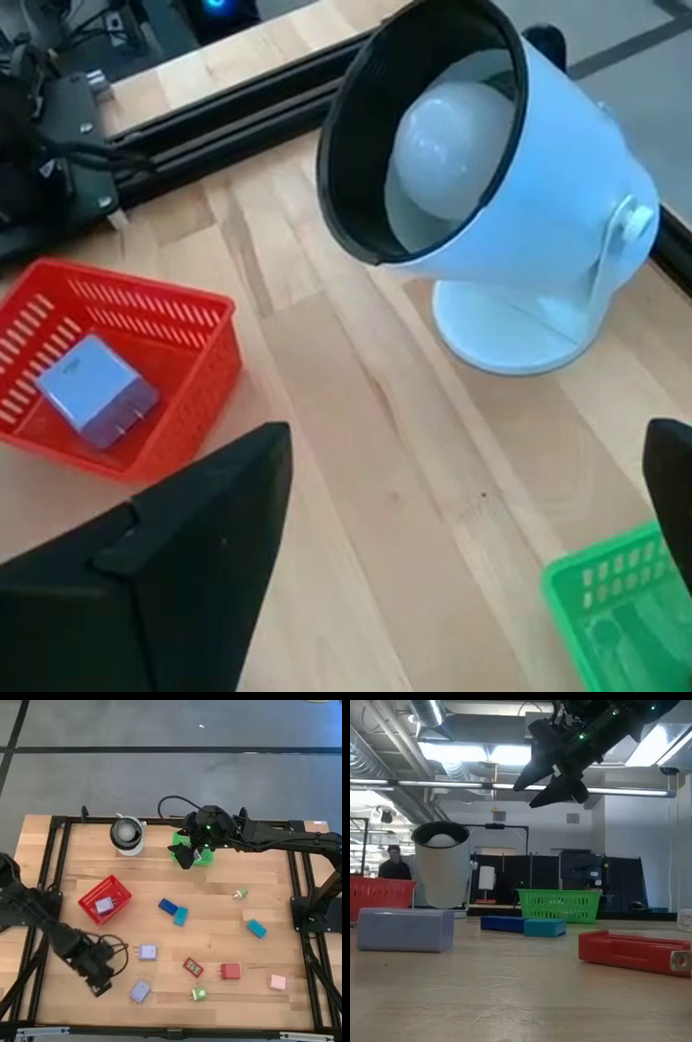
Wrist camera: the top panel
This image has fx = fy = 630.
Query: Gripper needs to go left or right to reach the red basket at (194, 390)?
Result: left
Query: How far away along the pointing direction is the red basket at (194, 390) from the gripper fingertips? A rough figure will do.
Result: about 207 mm
